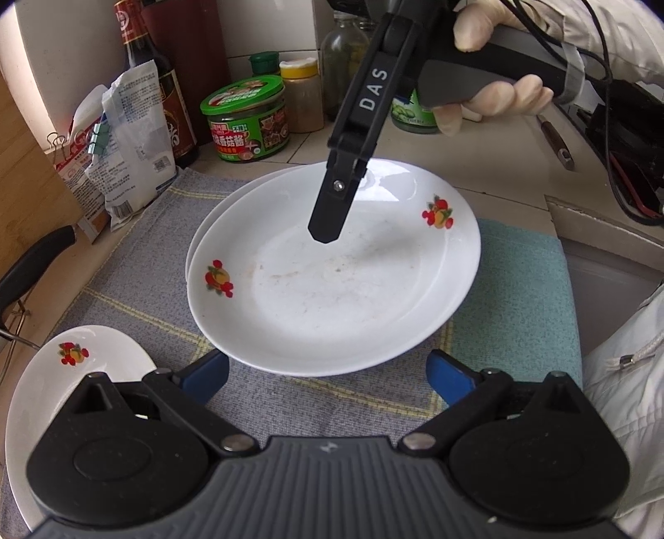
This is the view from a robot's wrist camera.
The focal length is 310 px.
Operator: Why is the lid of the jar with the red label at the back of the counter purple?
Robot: The lid of that jar is actually green, not purple.
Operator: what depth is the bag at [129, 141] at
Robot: 25.6 cm
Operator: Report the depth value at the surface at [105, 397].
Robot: 7.1 cm
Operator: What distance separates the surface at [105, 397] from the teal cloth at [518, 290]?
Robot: 25.7 cm
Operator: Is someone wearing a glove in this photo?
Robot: Yes, a gloved hand is visible at the top right.
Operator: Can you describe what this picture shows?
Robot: A black gripper is in front of white plates with fruit designs resting on a gray and teal cloth on a kitchen counter, with jars, a bottle and packages behind them and a gloved hand holding a black device above.
